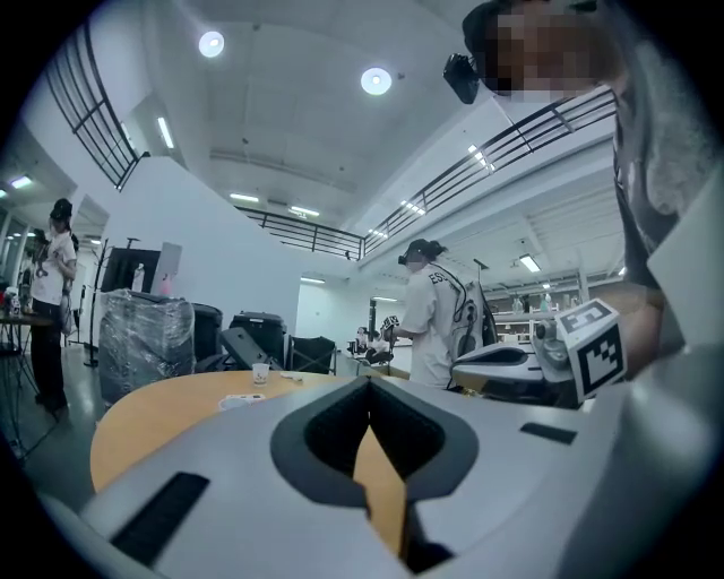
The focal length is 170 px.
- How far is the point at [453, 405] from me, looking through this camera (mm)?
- It's about 67 millimeters away.
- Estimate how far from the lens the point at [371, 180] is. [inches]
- Estimated at 187.6 inches.
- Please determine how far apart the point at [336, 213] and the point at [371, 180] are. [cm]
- Somewhere around 220.7 centimeters.
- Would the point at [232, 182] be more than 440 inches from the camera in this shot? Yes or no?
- No
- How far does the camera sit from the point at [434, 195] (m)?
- Its depth is about 3.000 meters.
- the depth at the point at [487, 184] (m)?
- Maybe 1.704 meters.
